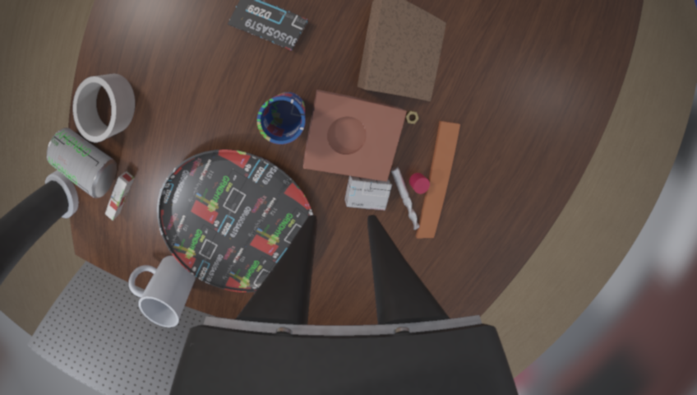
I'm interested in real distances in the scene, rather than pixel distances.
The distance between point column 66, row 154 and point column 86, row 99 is 8.4 centimeters.
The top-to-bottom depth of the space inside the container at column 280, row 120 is 7.7 centimeters.
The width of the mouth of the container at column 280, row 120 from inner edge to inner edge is 4.3 centimeters.
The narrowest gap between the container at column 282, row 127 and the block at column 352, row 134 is 0.9 centimeters.
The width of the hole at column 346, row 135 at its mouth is 4.8 centimeters.
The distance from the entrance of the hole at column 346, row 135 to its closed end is 0.6 centimeters.
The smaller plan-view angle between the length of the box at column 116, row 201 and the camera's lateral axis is 46°.
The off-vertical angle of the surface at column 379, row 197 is 90°.
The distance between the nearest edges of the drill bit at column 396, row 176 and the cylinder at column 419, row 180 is 0.8 centimeters.
